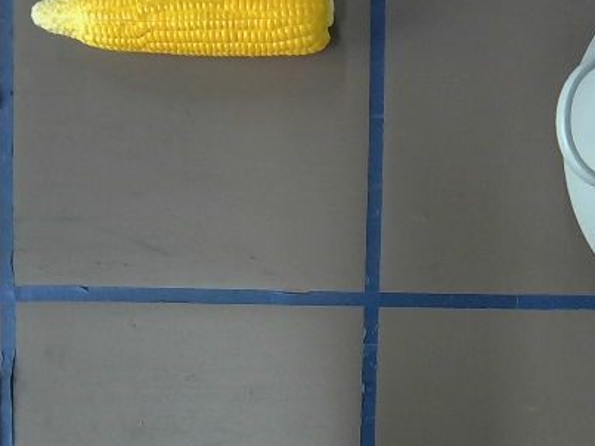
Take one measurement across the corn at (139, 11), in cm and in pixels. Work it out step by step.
True size ≈ 18.4 cm
Edges: (31, 11), (332, 11)
Size in pixels = 332 - 31 = 301 px
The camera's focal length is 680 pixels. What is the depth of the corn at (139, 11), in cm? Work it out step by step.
Depth = focal length × true size / size in pixels = 680 × 18.4 / 301 = 41.6 cm
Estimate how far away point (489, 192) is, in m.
0.45
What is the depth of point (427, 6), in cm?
44.6
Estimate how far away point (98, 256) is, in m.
0.45
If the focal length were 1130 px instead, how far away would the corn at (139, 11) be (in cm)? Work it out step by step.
Depth = focal length × true size / size in pixels = 1130 × 18.4 / 301 = 69.1 cm
